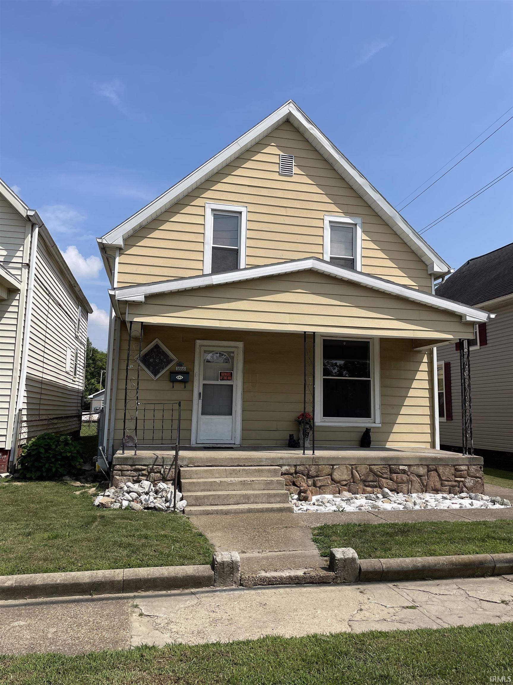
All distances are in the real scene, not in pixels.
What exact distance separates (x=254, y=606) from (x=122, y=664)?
4.48 ft

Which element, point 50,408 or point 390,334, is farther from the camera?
point 50,408

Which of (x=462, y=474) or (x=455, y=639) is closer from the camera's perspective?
(x=455, y=639)

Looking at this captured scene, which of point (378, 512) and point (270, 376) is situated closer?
point (378, 512)

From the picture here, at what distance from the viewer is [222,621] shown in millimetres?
3967

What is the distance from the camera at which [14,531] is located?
19.6 feet

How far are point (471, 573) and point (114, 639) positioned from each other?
11.7 feet

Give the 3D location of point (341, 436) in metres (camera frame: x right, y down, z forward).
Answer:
(1.79, 1.96, 10.82)

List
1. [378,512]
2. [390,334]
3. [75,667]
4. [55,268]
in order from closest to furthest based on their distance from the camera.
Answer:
[75,667] < [378,512] < [390,334] < [55,268]

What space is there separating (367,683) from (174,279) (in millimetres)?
6257

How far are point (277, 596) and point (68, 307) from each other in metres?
13.4

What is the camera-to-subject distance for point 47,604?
166 inches

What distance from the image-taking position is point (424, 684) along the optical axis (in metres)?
3.07

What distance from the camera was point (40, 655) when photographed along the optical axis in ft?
10.9

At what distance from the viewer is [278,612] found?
4184 mm

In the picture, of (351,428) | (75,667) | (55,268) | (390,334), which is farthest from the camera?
(55,268)

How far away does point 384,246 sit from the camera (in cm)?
1138

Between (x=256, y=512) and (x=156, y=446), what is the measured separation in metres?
3.07

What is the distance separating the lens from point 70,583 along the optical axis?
4.40m

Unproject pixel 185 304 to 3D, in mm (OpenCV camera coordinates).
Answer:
(-1143, -609, 8359)

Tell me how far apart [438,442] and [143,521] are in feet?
24.5

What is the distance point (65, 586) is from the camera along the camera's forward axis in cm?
439

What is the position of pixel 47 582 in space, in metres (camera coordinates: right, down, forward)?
(-1.77, 2.04, 4.37)
